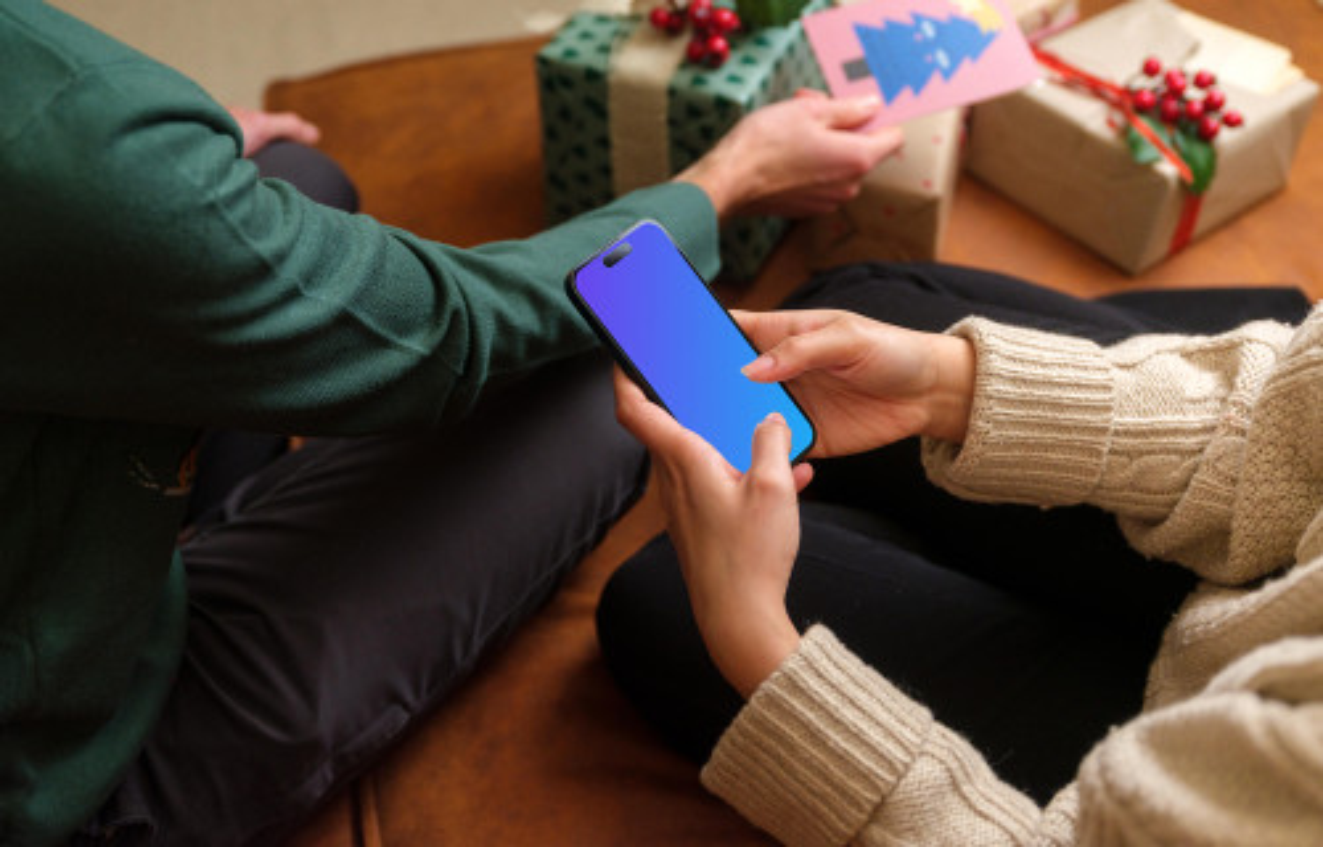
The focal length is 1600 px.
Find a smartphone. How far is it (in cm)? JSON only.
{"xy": [681, 342], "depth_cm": 80.3}
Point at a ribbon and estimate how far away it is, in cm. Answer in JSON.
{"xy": [1141, 128], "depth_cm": 104.6}
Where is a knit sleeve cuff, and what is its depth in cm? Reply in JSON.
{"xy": [1030, 419], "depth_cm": 76.2}
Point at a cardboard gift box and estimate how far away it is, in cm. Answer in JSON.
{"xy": [898, 199], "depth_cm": 106.1}
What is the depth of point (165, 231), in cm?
61.9
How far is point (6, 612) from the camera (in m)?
0.684
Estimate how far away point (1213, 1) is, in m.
1.255
